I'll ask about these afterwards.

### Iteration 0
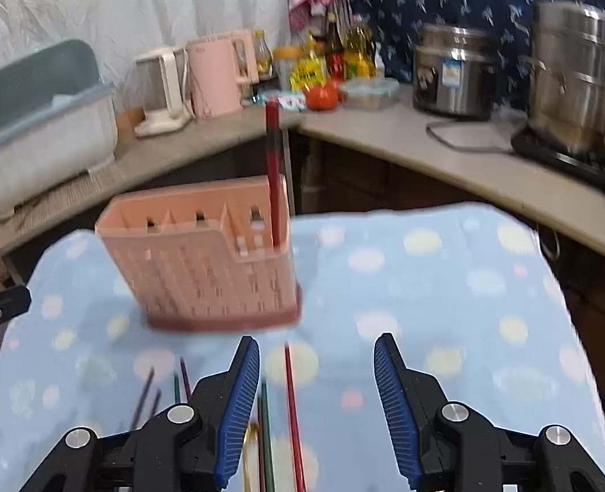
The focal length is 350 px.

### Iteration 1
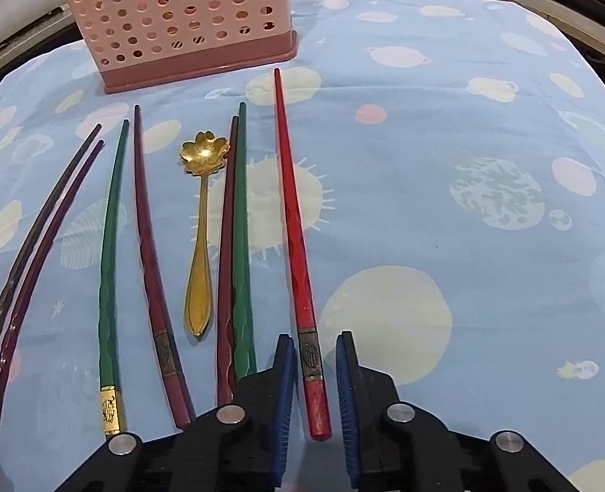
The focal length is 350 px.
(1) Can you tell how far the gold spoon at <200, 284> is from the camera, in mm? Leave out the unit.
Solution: 146
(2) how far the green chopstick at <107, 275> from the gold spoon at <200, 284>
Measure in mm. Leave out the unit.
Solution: 50
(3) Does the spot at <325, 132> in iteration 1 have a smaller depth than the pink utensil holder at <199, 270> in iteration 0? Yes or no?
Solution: yes
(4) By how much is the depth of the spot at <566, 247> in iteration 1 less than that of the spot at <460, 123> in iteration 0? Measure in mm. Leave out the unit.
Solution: 710
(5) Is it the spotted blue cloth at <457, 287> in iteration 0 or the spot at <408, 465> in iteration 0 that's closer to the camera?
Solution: spot at <408, 465> in iteration 0
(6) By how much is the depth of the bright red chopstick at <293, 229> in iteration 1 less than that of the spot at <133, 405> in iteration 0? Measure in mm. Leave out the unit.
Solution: 147
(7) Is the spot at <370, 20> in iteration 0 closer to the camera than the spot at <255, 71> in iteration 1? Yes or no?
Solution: no
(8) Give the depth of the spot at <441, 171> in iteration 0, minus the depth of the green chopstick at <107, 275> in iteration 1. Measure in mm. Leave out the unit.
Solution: 464
